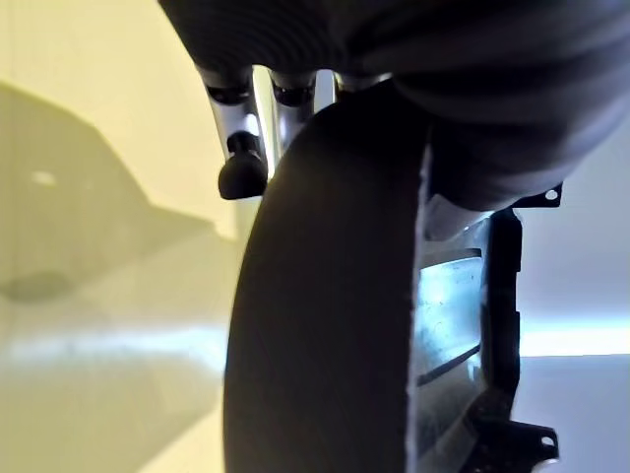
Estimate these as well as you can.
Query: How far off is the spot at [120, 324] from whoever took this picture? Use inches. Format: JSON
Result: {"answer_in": 7}
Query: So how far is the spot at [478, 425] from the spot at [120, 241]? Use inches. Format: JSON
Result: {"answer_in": 8}
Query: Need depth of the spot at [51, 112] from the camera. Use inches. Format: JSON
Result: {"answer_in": 6}
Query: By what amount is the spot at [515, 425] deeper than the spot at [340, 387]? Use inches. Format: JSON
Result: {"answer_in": 3}
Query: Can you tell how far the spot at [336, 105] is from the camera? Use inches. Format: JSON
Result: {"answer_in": 3}
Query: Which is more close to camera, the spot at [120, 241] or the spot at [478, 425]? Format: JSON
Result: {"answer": "spot at [478, 425]"}
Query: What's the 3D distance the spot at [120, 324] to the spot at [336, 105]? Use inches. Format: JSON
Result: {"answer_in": 7}
